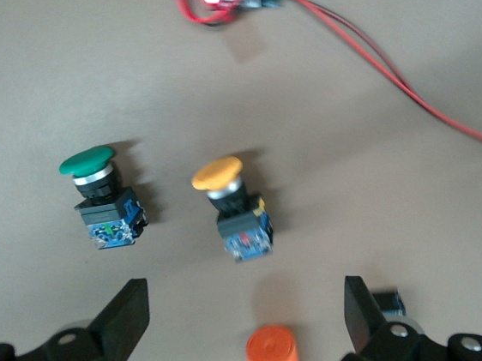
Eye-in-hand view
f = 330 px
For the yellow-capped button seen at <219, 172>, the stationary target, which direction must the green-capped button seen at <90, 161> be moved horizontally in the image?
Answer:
Right.
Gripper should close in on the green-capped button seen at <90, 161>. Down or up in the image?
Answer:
Up.
